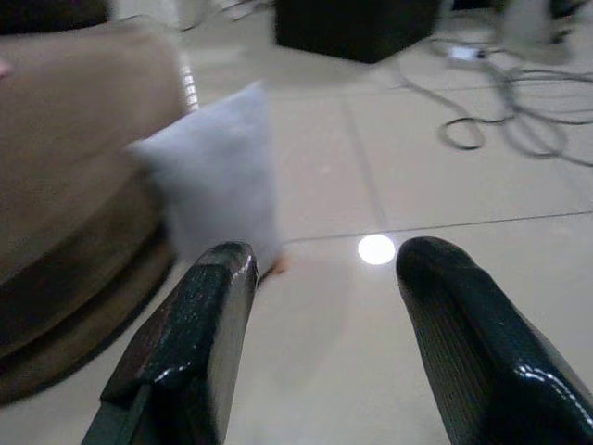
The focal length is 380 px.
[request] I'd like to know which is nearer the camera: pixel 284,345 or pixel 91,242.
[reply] Pixel 91,242.
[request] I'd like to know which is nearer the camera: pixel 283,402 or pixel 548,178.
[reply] Pixel 283,402.
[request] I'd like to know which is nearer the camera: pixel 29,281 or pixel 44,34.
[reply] Pixel 29,281.
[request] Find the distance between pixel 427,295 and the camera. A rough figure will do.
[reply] The camera is 0.08 metres from pixel 427,295.
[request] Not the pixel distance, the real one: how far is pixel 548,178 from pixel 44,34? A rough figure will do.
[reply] Somewhere around 1.26 metres.
